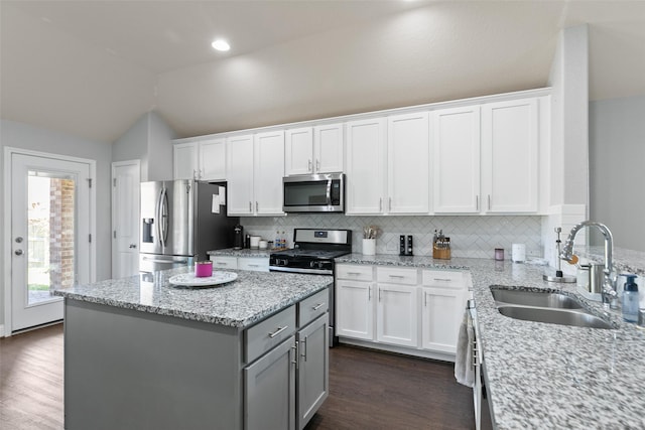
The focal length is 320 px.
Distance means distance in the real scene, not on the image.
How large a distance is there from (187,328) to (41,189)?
13.0 ft

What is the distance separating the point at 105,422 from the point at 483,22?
3.74 m

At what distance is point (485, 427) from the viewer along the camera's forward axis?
45.8 inches

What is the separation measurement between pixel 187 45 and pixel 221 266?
2.51 m

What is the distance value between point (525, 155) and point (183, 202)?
3.77 meters

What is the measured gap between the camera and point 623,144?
2971 mm

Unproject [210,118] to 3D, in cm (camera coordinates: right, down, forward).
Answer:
(-157, -135, 444)

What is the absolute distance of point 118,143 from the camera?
184 inches

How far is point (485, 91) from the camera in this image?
3.23m

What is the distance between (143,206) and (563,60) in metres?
4.71

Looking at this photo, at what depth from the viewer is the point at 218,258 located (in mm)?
4031

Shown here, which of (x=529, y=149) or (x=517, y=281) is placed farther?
(x=529, y=149)

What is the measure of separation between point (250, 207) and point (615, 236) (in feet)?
12.8

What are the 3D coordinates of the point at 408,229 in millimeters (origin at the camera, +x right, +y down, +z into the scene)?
(999, 164, 3680)

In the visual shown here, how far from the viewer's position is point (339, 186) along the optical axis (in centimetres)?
359

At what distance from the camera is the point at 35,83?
3.42 m

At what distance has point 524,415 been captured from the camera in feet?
2.12

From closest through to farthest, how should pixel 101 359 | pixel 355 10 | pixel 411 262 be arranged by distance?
1. pixel 101 359
2. pixel 355 10
3. pixel 411 262

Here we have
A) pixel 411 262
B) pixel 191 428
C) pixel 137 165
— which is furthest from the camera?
pixel 137 165

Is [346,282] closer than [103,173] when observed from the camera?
Yes

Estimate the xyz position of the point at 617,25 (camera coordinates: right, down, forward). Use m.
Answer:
(2.13, -1.37, 2.29)

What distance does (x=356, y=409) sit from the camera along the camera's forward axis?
2260 mm
